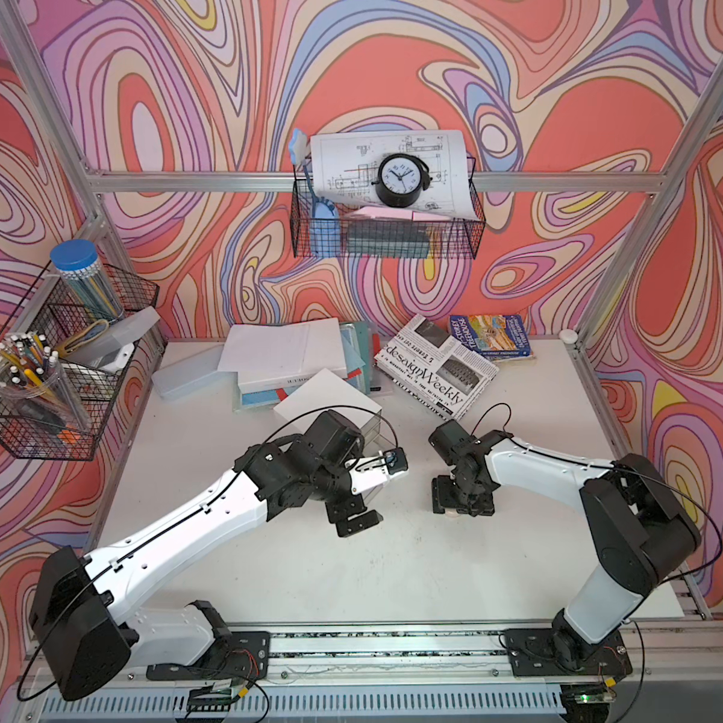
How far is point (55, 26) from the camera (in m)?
0.73
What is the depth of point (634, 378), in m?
1.04
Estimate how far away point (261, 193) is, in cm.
95.8
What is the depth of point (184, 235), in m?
1.03
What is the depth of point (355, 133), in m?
0.86
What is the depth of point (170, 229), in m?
1.01
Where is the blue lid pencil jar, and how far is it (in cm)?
(76, 259), 70.4 cm
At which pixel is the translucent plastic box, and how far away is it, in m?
(187, 370), 1.149 m
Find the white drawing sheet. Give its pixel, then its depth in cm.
(344, 165), 85.3 cm
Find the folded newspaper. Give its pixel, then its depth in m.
(426, 360), 1.086 m
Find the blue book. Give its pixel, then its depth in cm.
(502, 336), 116.5 cm
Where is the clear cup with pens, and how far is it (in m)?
(28, 370), 0.571 m
